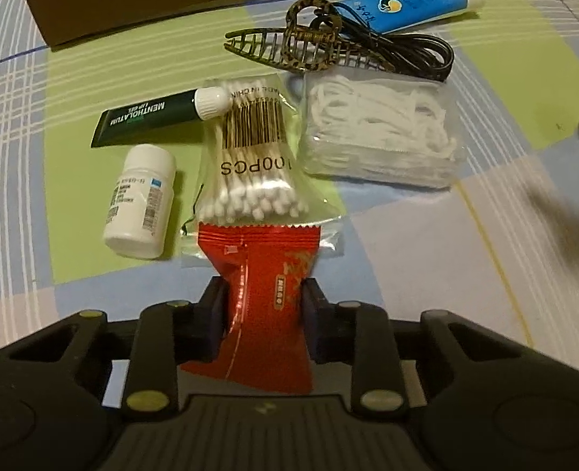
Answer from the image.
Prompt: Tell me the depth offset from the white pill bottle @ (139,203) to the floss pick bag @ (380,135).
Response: About 0.030 meters.

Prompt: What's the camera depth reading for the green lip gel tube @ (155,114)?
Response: About 0.183 meters.

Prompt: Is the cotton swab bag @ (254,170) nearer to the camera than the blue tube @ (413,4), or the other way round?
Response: The cotton swab bag.

